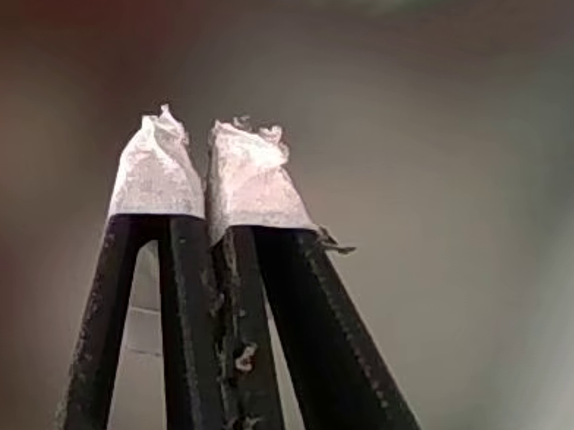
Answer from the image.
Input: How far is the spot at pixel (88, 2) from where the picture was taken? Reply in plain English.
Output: From the lens, the spot at pixel (88, 2) is about 38.3 centimeters away.
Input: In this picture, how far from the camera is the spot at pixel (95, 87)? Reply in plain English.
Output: The spot at pixel (95, 87) appears at a camera distance of 39.7 centimeters.
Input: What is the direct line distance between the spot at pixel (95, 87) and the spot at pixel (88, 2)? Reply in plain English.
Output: The distance separating the spot at pixel (95, 87) and the spot at pixel (88, 2) is roughly 3.6 centimeters.
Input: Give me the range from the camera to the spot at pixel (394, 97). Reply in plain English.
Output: The spot at pixel (394, 97) sits 44.1 centimeters from the camera.
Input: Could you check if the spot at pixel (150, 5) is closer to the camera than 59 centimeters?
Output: Yes.
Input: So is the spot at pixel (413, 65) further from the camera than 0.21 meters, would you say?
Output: Yes.
